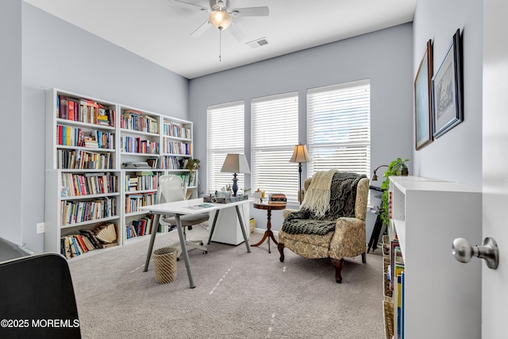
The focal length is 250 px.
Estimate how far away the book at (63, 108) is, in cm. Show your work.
Endpoints: (63, 96), (63, 118)
Actual span ≈ 26.8 cm
Span in the image = 118 - 96 = 22 px
Depth = focal length × actual span / span in the image = 250 × 26.8 / 22 = 304.5 cm
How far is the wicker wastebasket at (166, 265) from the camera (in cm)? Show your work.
Endpoints: (164, 247), (164, 284)
Actual span ≈ 33.8 cm
Span in the image = 284 - 247 = 37 px
Depth = focal length × actual span / span in the image = 250 × 33.8 / 37 = 228.4 cm
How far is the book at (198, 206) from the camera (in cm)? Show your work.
Endpoints: (186, 208), (213, 204)
Actual span ≈ 28.5 cm
Span in the image = √((213 - 186)² + (208 - 204)²) = 27 px
Depth = focal length × actual span / span in the image = 250 × 28.5 / 27 = 263.9 cm
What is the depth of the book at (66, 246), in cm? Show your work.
Endpoints: (64, 236), (67, 258)
Actual span ≈ 26.5 cm
Span in the image = √((67 - 64)² + (258 - 236)²) = 22 px
Depth = focal length × actual span / span in the image = 250 × 26.5 / 22 = 301.1 cm
